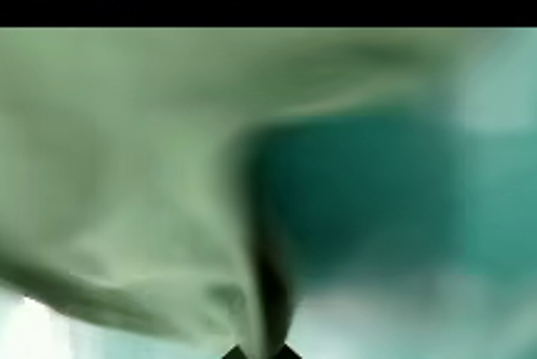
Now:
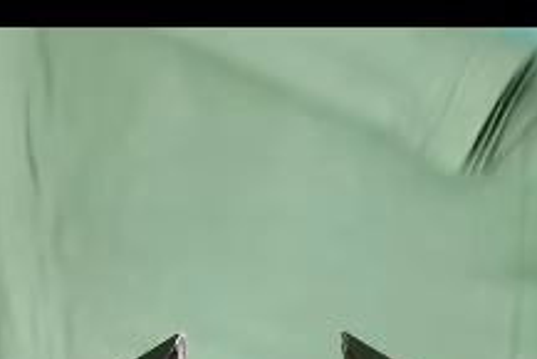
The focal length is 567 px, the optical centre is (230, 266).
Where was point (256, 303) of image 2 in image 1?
out of view
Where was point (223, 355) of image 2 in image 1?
out of view
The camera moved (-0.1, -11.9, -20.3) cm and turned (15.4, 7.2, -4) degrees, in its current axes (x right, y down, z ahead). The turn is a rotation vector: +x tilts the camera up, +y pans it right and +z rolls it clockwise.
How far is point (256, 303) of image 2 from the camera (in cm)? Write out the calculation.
In image 1: out of view, so can't triangulate
Estimated depth: about 35.8 cm
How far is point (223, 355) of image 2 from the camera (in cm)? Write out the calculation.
In image 1: out of view, so can't triangulate
Estimated depth: about 37.5 cm
